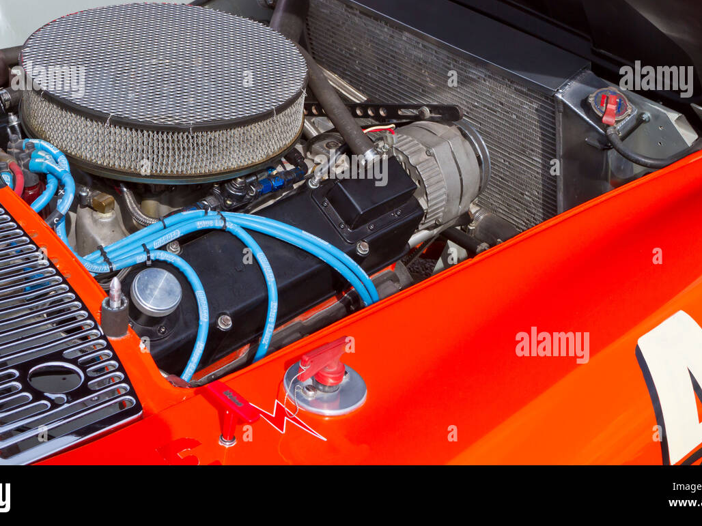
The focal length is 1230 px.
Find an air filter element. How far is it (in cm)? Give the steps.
Pixel: (163, 91)
Opposite edges: (30, 83), (301, 99)
Apparent size = sqrt((301 - 30)^2 + (99 - 83)^2) = 271 px
True size: about 33.1 cm
Distance = focal length * true size / apparent size = 1230 * 33.1 / 271 = 150.2 cm
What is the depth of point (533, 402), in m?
1.269
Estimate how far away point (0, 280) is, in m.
1.264
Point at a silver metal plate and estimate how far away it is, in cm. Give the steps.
Pixel: (326, 399)
Opposite edges: (283, 389), (365, 398)
Apparent size = sqrt((365 - 283)^2 + (398 - 389)^2) = 82 px
True size: about 8.3 cm
Distance = focal length * true size / apparent size = 1230 * 8.3 / 82 = 124.5 cm
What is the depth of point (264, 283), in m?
1.471
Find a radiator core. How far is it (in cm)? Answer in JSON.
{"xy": [427, 80], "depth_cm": 185.6}
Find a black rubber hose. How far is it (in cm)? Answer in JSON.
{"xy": [317, 79], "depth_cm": 172.6}
